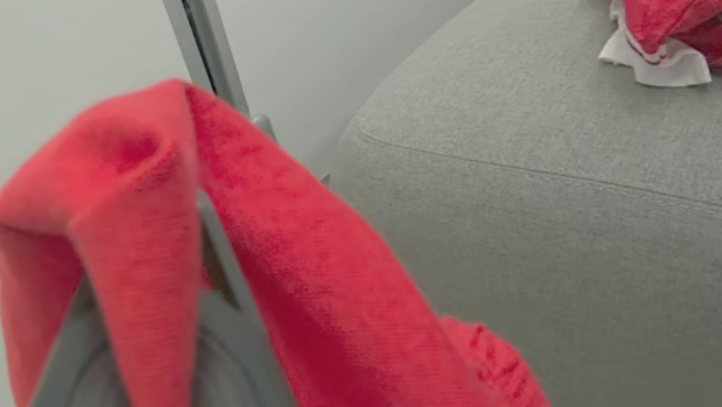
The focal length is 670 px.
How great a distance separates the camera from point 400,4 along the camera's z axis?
1.08 meters

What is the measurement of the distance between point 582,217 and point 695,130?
0.08 m

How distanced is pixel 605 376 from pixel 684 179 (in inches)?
5.96

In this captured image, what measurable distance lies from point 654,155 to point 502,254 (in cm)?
11.7

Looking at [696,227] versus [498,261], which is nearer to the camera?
[696,227]

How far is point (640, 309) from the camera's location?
1.565 ft

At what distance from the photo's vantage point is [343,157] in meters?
0.62

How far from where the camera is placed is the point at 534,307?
52.9cm

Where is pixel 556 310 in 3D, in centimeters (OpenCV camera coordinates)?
(13.0, 7.3, 51.8)

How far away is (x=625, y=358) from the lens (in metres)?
0.51

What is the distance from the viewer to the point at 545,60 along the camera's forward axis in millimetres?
574

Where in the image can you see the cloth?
[369, 373]

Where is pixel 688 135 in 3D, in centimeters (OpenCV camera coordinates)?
(19.6, -4.3, 47.1)

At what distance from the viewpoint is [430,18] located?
115.9 cm

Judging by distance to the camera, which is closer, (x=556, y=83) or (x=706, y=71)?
(x=706, y=71)

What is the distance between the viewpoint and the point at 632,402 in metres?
0.52

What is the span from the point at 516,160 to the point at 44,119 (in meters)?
0.43
